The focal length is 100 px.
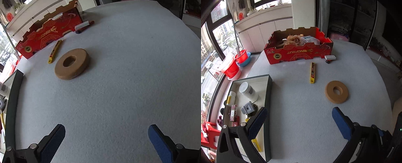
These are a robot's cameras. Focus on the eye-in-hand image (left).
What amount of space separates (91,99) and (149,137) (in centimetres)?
11.0

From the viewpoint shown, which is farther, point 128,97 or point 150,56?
point 150,56

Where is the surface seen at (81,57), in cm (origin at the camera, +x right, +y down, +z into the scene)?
(-4.0, -5.2, 20.6)

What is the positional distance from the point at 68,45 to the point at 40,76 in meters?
0.121

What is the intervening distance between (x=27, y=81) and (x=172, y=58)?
0.395 m

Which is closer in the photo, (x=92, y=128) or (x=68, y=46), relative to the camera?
(x=92, y=128)

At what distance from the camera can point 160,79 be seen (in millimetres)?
150

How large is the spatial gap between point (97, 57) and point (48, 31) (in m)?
0.239

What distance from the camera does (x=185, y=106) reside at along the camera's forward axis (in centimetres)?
11.5

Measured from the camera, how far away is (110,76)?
18.1 centimetres

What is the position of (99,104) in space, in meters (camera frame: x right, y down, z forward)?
(-0.002, 0.036, 0.159)

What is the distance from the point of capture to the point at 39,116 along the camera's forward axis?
183mm

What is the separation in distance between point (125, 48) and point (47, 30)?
11.05 inches

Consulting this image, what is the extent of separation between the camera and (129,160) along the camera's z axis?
102 millimetres

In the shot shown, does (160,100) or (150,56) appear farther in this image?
(150,56)

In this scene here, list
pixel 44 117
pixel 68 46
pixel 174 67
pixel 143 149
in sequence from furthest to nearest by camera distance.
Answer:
pixel 68 46
pixel 44 117
pixel 174 67
pixel 143 149

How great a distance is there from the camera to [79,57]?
20.8 cm

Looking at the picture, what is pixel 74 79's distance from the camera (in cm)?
20.1

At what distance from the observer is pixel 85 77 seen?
0.642 ft

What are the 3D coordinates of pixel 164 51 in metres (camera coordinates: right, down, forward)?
(0.134, -0.068, 0.177)

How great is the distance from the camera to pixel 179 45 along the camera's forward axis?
0.177 metres

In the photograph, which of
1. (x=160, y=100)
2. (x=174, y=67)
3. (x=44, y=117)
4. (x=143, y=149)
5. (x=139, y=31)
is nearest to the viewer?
(x=143, y=149)

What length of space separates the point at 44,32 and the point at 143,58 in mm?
334
